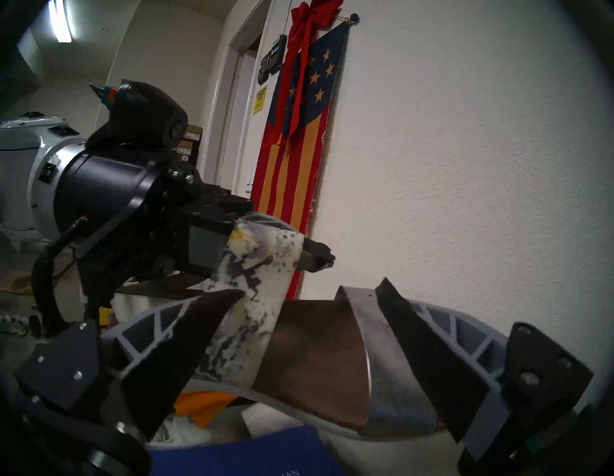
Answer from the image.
From the viewpoint, point (377, 6) is farther than point (162, 192) by approximately 29 cm.
Measured from the camera, point (185, 420) is 37 cm away.
The camera is separated from point (203, 68) by 204 cm.
The segment joining point (162, 192) and point (377, 6) has a length of 60 cm.
